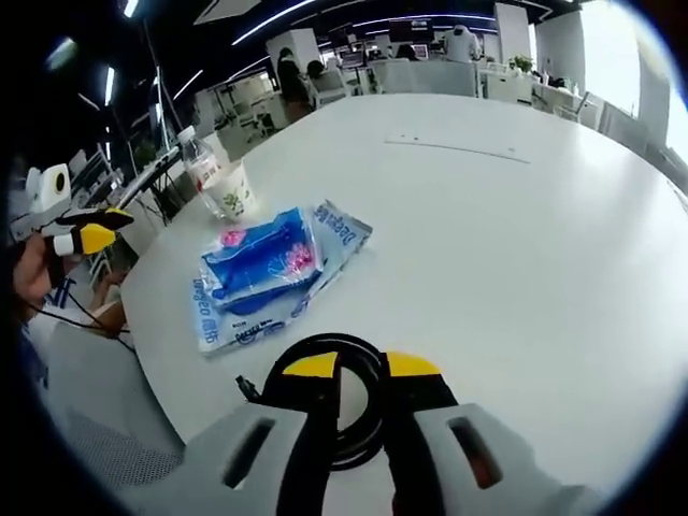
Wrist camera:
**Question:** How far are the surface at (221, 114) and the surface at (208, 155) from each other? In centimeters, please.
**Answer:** 518.0 cm.

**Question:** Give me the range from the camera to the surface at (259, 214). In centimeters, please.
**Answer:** 33.4 cm.

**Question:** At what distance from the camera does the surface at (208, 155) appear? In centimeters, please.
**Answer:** 29.1 cm.

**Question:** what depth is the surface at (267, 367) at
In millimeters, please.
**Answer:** 170 mm.

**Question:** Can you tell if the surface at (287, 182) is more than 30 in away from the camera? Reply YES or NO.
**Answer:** NO.

